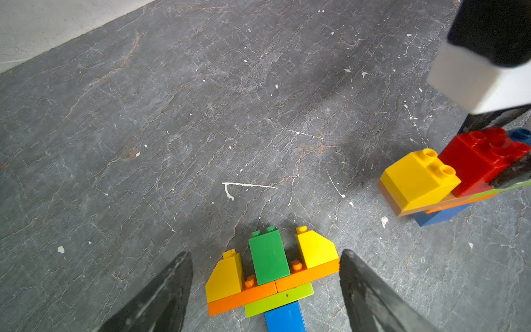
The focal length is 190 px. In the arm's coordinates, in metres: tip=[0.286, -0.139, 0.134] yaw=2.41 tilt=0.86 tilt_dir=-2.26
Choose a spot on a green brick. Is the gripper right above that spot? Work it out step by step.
Green brick: at (268, 256)
Spot straight below the gripper: (268, 253)
Error right in the picture ~ 0.001 m
Error up in the picture ~ -0.002 m
Picture right, in the arm's axes = (cos(yaw), sin(yaw)) = (cos(2.41), sin(2.41)) = (-0.744, 0.668)
Picture up, in the arm's axes = (-sin(yaw), cos(yaw)) = (-0.668, -0.744)
Move = error right * picture right + error up * picture up = 0.001 * (-0.744, 0.668) + (-0.002) * (-0.668, -0.744) = (0.001, 0.002) m
Goal = tip + move = (0.286, -0.139) + (0.001, 0.002) = (0.287, -0.137) m
Length of the move = sqrt(0.001**2 + 0.002**2) = 0.002 m
Lined up (within 0.02 m)? 0.002 < 0.02, so yes
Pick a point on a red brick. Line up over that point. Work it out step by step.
Red brick: at (477, 160)
Spot straight below the gripper: (268, 253)
Error right in the picture ~ 0.156 m
Error up in the picture ~ 0.061 m
Picture right, in the arm's axes = (cos(yaw), sin(yaw)) = (cos(2.41), sin(2.41)) = (-0.744, 0.668)
Picture up, in the arm's axes = (-sin(yaw), cos(yaw)) = (-0.668, -0.744)
Move = error right * picture right + error up * picture up = 0.156 * (-0.744, 0.668) + 0.061 * (-0.668, -0.744) = (-0.157, 0.059) m
Goal = tip + move = (0.286, -0.139) + (-0.157, 0.059) = (0.129, -0.080) m
Length of the move = sqrt((-0.157)**2 + 0.059**2) = 0.168 m
Lined up already (within 0.02 m)? 0.168 >= 0.02, so no
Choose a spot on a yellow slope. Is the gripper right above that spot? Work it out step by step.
Yellow slope: at (419, 178)
Spot straight below the gripper: (268, 253)
Error right in the picture ~ 0.118 m
Error up in the picture ~ 0.052 m
Picture right, in the arm's axes = (cos(yaw), sin(yaw)) = (cos(2.41), sin(2.41)) = (-0.744, 0.668)
Picture up, in the arm's axes = (-sin(yaw), cos(yaw)) = (-0.668, -0.744)
Move = error right * picture right + error up * picture up = 0.118 * (-0.744, 0.668) + 0.052 * (-0.668, -0.744) = (-0.123, 0.040) m
Goal = tip + move = (0.286, -0.139) + (-0.123, 0.040) = (0.163, -0.099) m
Length of the move = sqrt((-0.123)**2 + 0.040**2) = 0.129 m
Lined up (within 0.02 m)? 0.129 >= 0.02, so no
